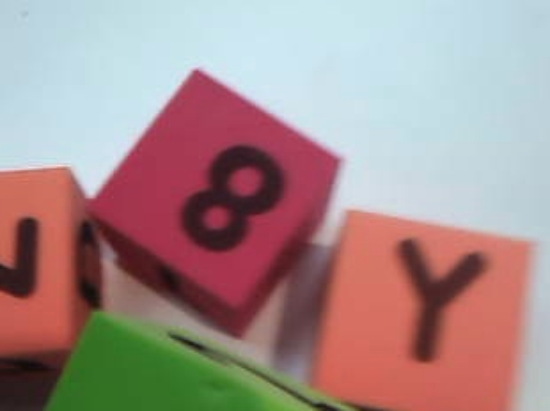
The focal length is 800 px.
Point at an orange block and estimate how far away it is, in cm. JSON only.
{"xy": [423, 316], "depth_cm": 20.4}
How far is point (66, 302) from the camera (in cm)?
20.5
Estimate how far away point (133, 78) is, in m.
0.276
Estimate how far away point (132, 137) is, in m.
0.271
